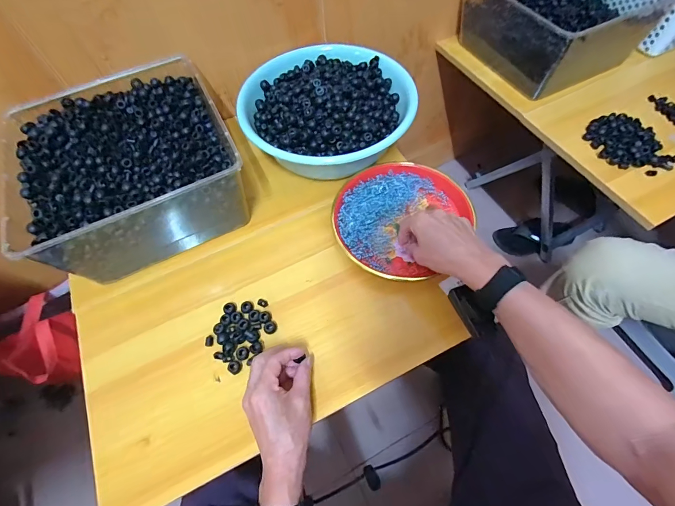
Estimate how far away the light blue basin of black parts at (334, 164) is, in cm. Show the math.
Endpoints: (235, 110), (417, 110)
Real size ≈ 32.9 cm
Size in pixels = 417 − 235 = 182 px
Focal length ≈ 340 px
Distance from the camera = focal length × real size / size in pixels = 340 × 32.9 / 182 = 61.5 cm
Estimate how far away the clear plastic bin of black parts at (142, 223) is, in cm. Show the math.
Endpoints: (0, 241), (241, 159)
Real size ≈ 40.8 cm
Size in pixels = √((241 − 0)² + (241 − 159)²) = 255 px
Distance from the camera = focal length × real size / size in pixels = 340 × 40.8 / 255 = 54.4 cm
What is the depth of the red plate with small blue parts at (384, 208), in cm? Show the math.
Endpoints: (332, 221), (476, 221)
Real size ≈ 22.9 cm
Size in pixels = 476 − 332 = 144 px
Distance from the camera = focal length × real size / size in pixels = 340 × 22.9 / 144 = 54.1 cm
